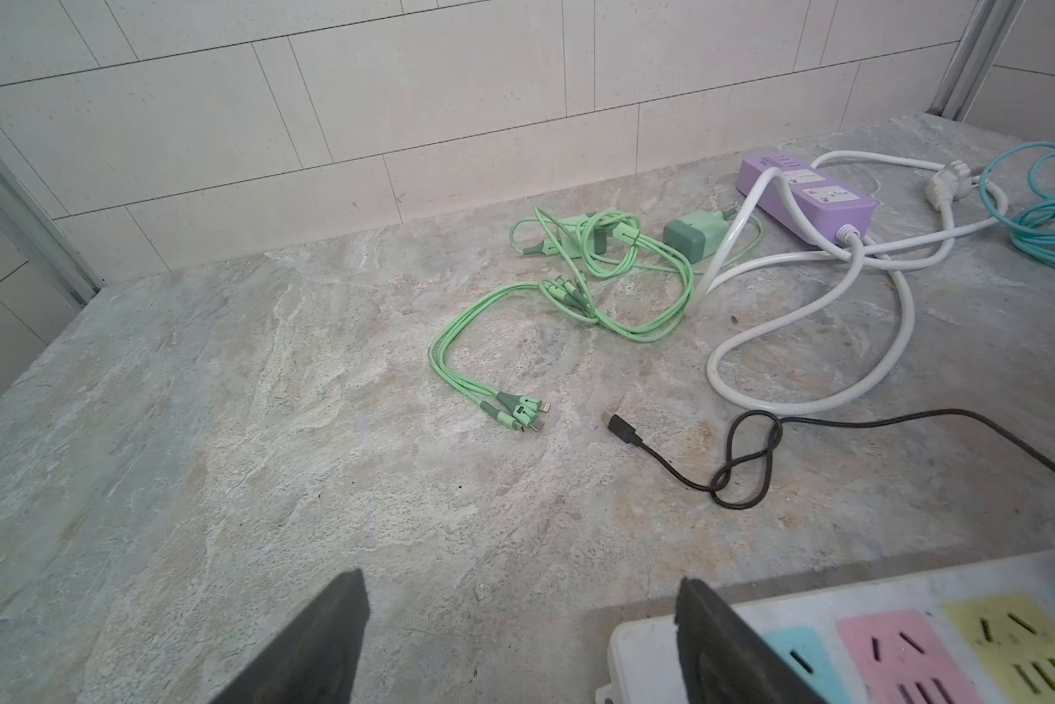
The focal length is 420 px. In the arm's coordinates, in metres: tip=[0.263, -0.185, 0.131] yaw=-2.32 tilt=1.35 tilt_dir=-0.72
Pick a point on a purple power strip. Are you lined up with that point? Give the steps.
Purple power strip: pixel (836, 205)
Spot straight below the gripper: below the image
Gap right in the image: about 0.270 m
Gap up in the image: about 0.311 m
Image right, in the arm's axes = (cos(yaw), sin(yaw)) = (cos(-2.32), sin(-2.32)) = (-0.681, -0.732)
Image up, in the arm's axes = (-sin(yaw), cos(yaw)) = (0.732, -0.681)
Move = gap right * image right + gap up * image up = 0.270 * (-0.681, -0.732) + 0.311 * (0.732, -0.681) = (0.044, -0.409) m
New position = tip + move = (0.263, -0.185) + (0.044, -0.409) = (0.307, -0.594) m
Length of the move = sqrt(0.044^2 + (-0.409)^2) = 0.411 m
Lined up (within 0.02 m)? 0.411 >= 0.02, so no
